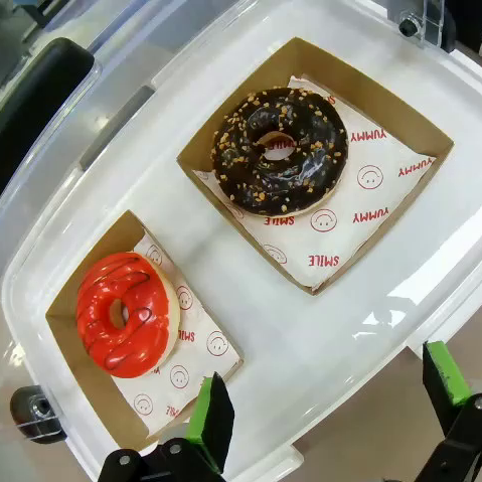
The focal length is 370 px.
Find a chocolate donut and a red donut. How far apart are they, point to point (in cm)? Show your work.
Chocolate donut: pixel (265, 186), depth ≈ 23.0 cm
Red donut: pixel (127, 351), depth ≈ 23.6 cm
Gap in the image plane ≈ 15.1 cm
Depth gap = 23.6 − 23.0 = 0.6 cm
Distance = √(gap in the image plane² + depth gap²) = √(15.1² + 0.6²) = 15.1 cm
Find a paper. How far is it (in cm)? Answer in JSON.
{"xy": [312, 244], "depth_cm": 24.7}
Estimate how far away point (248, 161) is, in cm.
23.4
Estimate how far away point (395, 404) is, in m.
0.225
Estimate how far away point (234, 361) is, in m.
0.242
